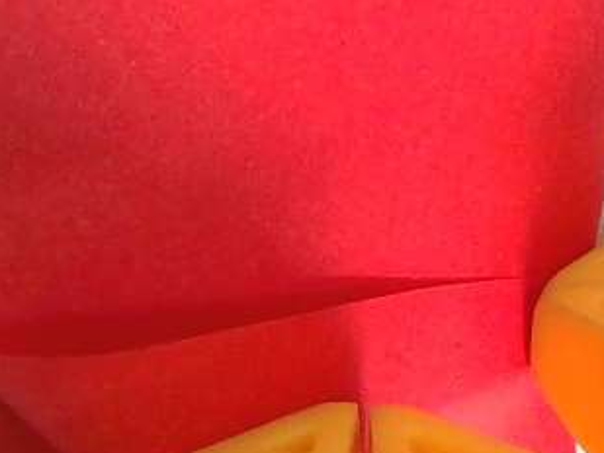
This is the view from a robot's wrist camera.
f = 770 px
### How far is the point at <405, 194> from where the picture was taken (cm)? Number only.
9.3

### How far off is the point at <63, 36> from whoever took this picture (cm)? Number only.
6.7

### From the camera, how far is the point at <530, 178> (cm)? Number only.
10.5

